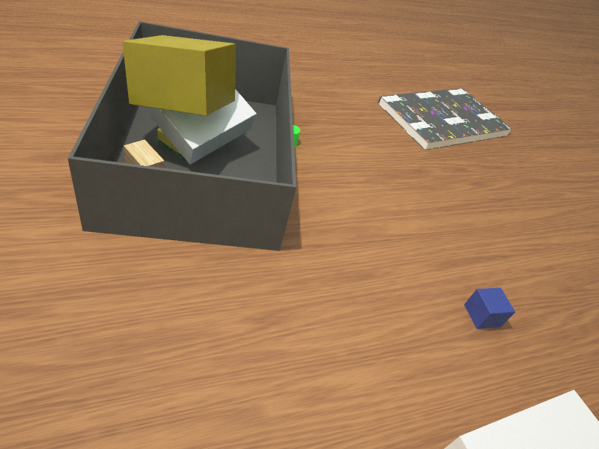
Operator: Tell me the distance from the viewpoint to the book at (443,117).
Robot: 955 mm
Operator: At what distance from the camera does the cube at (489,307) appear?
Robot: 579 mm
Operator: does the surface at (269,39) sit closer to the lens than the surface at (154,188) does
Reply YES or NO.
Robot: NO
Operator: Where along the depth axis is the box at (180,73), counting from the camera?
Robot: 582 mm
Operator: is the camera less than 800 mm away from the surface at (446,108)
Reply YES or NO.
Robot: NO
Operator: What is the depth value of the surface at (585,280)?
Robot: 712 mm
